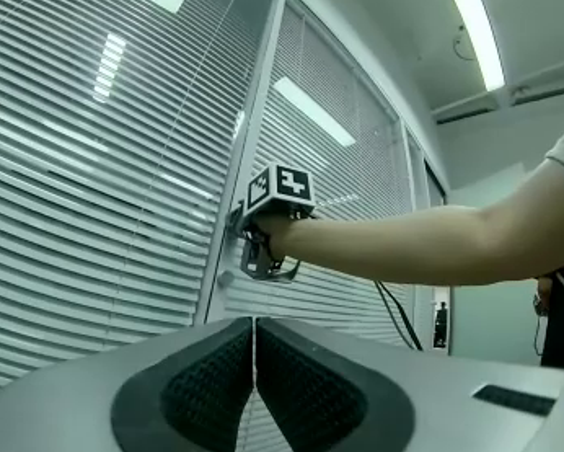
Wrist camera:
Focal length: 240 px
Estimate the distance between the camera and the spot at <398, 142>. In centimetres, please. 150.2 cm
Estimate the distance between the camera and the spot at <396, 79>. In centimetres, please. 190.8 cm
Estimate the distance between the camera and the spot at <380, 193>. In centimetres, please. 111.1 cm
Estimate the distance between the camera and the spot at <471, 126>. In centimetres, please. 291.0 cm
